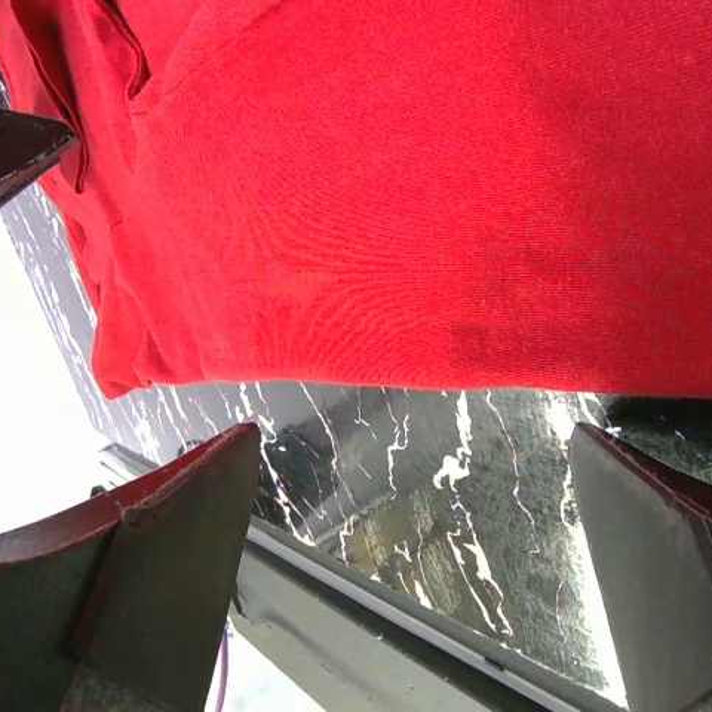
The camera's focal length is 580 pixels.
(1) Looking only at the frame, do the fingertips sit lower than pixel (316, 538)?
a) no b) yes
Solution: a)
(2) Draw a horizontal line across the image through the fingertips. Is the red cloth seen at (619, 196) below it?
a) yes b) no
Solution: b)
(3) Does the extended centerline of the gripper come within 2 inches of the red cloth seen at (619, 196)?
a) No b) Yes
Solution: a)
